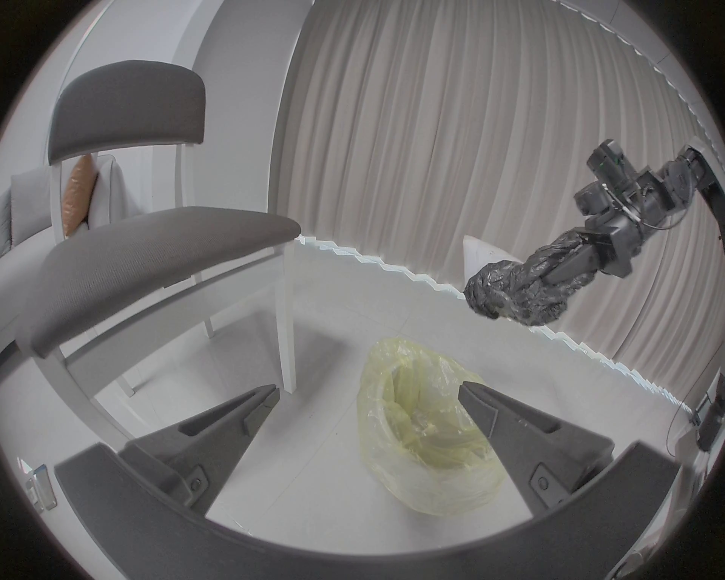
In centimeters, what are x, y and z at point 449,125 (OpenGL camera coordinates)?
(54.7, 104.5, -95.0)

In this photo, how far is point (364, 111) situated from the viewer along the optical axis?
1.138m

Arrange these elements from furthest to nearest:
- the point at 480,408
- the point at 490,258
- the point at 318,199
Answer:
the point at 318,199 → the point at 490,258 → the point at 480,408

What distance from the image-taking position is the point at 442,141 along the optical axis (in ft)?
3.357

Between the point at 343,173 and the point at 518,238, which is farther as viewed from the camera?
the point at 343,173

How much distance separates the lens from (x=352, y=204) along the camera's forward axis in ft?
4.842

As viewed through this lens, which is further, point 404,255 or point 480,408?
point 404,255

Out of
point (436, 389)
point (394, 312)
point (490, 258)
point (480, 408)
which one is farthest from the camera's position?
point (394, 312)

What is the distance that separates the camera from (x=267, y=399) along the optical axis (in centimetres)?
8.1

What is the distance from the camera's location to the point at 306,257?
1.409 m

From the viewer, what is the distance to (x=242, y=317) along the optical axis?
703mm

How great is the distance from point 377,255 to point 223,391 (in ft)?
4.391

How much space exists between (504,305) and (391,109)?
1531 millimetres

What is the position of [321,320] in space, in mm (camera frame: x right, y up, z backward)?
(-170, -127, -793)

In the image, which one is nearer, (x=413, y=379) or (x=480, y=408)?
(x=480, y=408)

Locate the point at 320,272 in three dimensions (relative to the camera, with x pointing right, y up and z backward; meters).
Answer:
(-0.270, 0.112, -1.211)

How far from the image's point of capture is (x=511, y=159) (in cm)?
85.2

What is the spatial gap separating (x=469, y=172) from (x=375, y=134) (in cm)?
74.6

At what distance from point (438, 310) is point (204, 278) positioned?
3.459 feet

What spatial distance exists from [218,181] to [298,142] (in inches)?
30.28

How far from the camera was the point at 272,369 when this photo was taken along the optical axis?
1.766ft

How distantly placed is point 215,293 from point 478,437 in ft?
1.510

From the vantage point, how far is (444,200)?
1165mm
